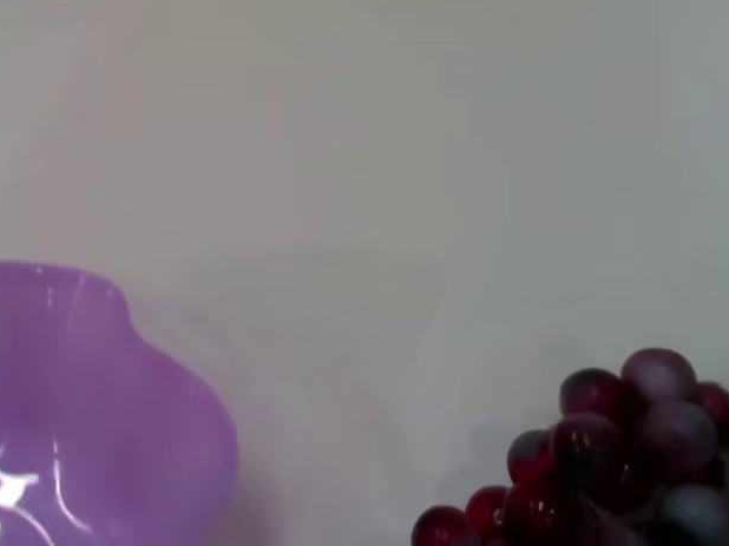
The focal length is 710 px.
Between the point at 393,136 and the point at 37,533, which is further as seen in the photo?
the point at 393,136

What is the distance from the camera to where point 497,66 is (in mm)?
386

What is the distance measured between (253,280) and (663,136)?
0.669 ft

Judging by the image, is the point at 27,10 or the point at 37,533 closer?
the point at 37,533

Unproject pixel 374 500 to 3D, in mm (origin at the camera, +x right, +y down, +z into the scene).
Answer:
(3, 75, 237)

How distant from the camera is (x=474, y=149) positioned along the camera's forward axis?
0.346 meters

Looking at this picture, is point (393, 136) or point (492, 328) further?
point (393, 136)

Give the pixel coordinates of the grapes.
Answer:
(605,461)

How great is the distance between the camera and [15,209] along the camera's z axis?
0.347m

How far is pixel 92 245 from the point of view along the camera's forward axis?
0.326 meters

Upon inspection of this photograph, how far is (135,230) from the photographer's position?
33.0 cm

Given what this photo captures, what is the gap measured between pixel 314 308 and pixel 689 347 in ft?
0.471

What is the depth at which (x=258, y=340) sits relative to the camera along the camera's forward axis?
284 millimetres

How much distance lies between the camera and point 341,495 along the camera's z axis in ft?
0.784

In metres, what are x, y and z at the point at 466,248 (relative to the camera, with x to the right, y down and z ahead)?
(0.044, -0.011, 0.305)

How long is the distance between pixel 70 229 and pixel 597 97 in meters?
0.264

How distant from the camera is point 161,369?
219 millimetres

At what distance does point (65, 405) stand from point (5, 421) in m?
0.028
